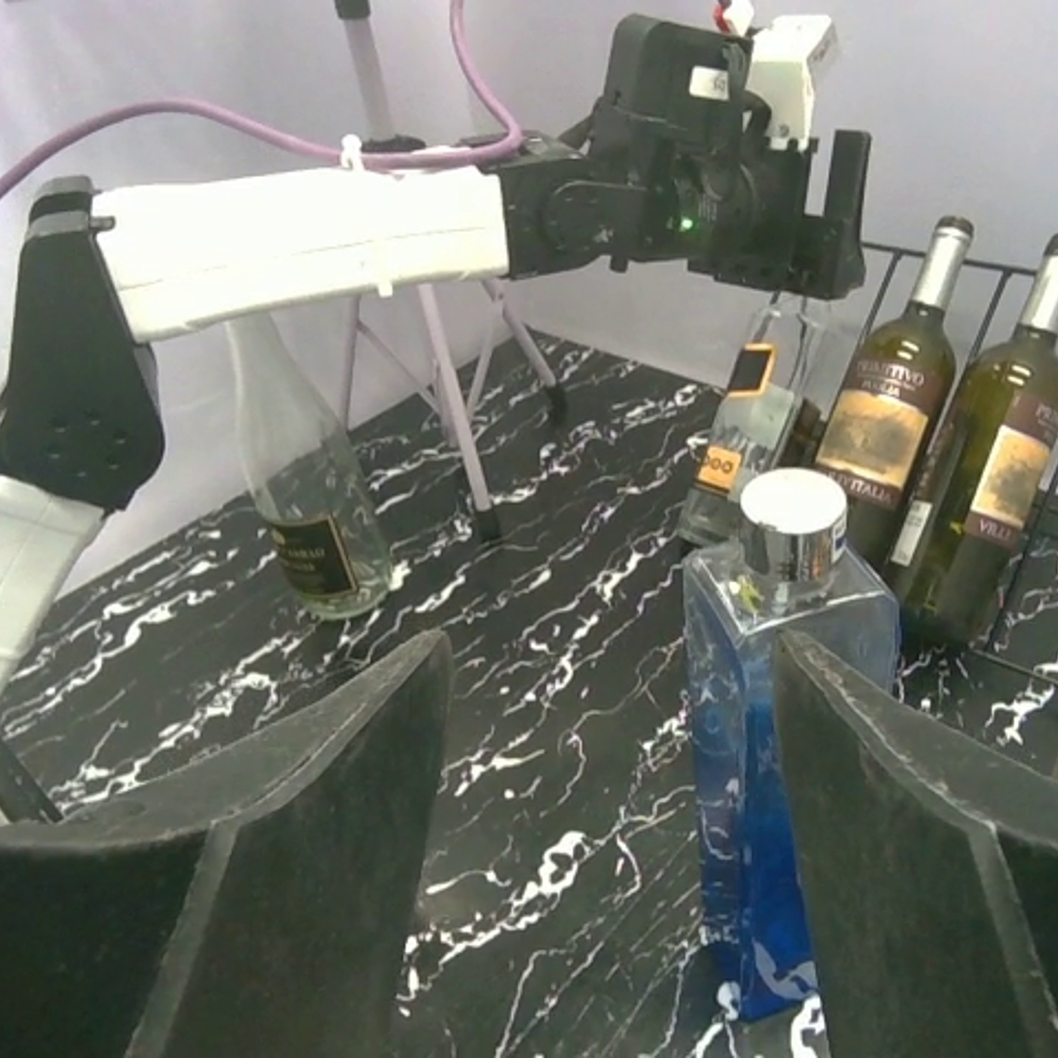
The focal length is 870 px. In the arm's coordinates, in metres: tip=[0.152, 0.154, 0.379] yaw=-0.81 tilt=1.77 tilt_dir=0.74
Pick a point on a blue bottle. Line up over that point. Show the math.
Blue bottle: at (790, 574)
Going straight down, the gripper lands: below the picture
Error right in the picture ≈ 0.049 m
Error up in the picture ≈ 0.104 m
Picture right, in the arm's axes = (cos(yaw), sin(yaw)) = (cos(-0.81), sin(-0.81)) = (0.689, -0.724)
Picture up, in the arm's axes = (-sin(yaw), cos(yaw)) = (0.724, 0.689)
Move = error right × picture right + error up × picture up = 0.049 × (0.689, -0.724) + 0.104 × (0.724, 0.689) = (0.109, 0.036) m
Target = tip + move = (0.152, 0.154) + (0.109, 0.036) = (0.261, 0.190) m
Distance to move = √(0.109² + 0.036²) = 0.115 m
Lined up to begin with (within 0.02 m)? 0.115 ≥ 0.02, so no
